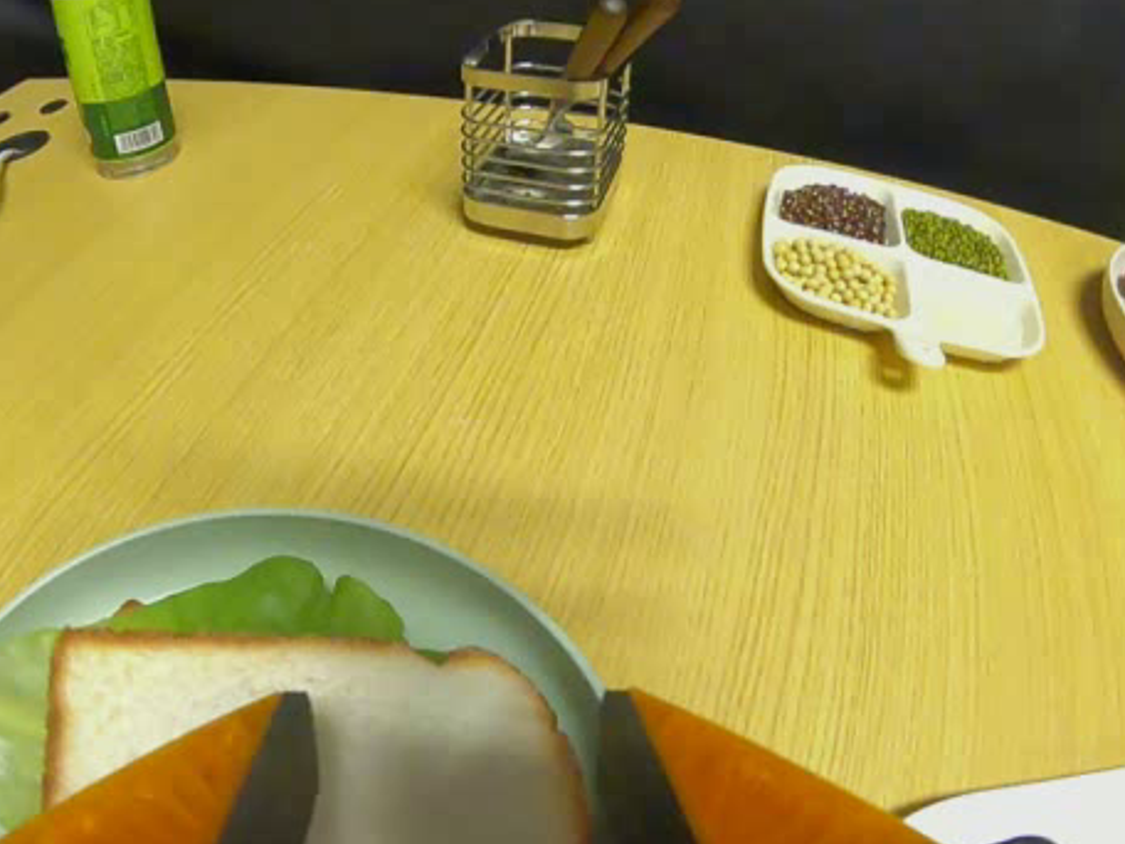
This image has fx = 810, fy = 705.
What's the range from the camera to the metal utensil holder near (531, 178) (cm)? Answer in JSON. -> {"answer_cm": 41.1}
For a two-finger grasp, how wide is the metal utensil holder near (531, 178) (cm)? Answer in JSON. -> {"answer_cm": 8.5}
